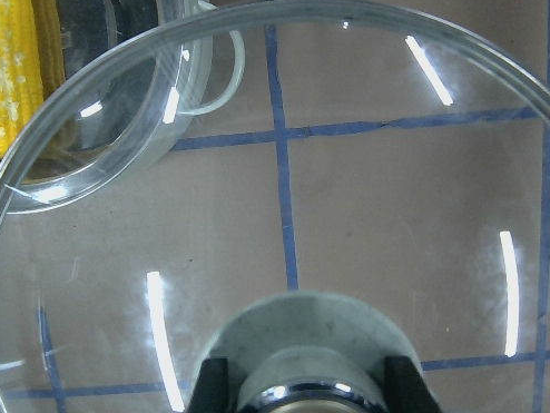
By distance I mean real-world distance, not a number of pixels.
dist point x=202, y=235 to point x=111, y=401: 203 millimeters
range to point x=111, y=401: 524 millimeters
point x=18, y=254 camera distance: 481 millimeters
